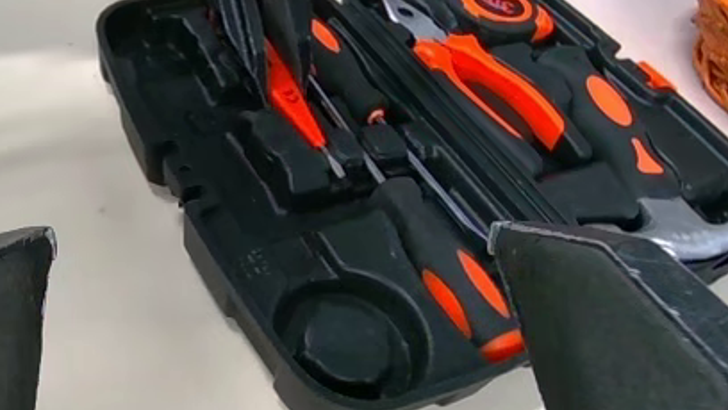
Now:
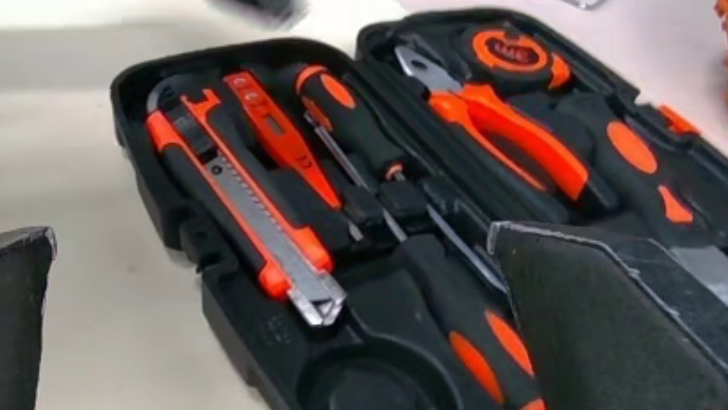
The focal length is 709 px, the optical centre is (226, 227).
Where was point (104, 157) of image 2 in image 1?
[87, 92]
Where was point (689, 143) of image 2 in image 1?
[665, 98]
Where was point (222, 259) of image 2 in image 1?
[204, 193]
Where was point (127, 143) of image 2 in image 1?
[112, 78]
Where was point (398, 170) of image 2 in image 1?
[380, 115]
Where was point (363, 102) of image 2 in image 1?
[348, 47]
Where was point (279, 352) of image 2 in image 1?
[258, 284]
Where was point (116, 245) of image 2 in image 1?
[99, 180]
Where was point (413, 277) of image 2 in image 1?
[389, 217]
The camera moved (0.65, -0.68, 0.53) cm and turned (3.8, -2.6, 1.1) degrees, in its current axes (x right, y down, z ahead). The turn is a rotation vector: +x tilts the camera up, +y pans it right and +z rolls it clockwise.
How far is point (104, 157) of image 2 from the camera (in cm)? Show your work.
Same point in image 1: (87, 92)
Lens distortion: small
Without the rotation = (87, 92) rotated by (-3.8, 2.6, -1.1) degrees = (119, 143)
Disparity in x = 119 - 104 = 15 px
Pixels from centre = 119 - 226 = -107 px
Depth = (focal length × move right - pixels from centre × move ahead) / disparity = (709 × 0.65 - (-107) × 0.53) / 15 = (460.85 - (-56.71)) / 15 = 517.56 / 15 = 34.5 cm
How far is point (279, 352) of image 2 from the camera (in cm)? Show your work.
Same point in image 1: (258, 284)
Lens distortion: small
Without the rotation = (258, 284) rotated by (-3.8, 2.6, -1.1) degrees = (292, 331)
Disparity in y = 331 - 352 = -21 px
Pixels from centre = 331 - 227 = 104 px
Depth = (focal length × move down - pixels from centre × move ahead) / disparity = (709 × (-0.68) - 104 × 0.53) / (-21) = (-482.12 - 55.12) / (-21) = -537.24 / (-21) = 25.6 cm
